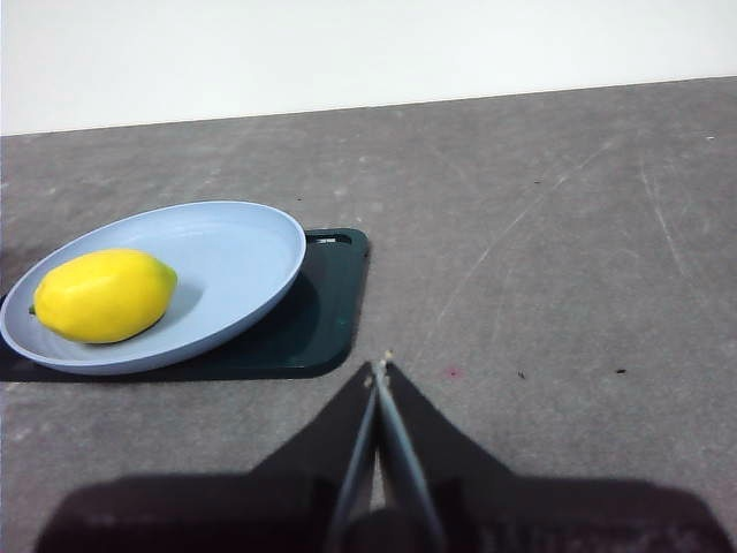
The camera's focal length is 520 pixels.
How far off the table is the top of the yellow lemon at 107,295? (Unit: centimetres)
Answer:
The top of the yellow lemon at 107,295 is 6 centimetres above the table.
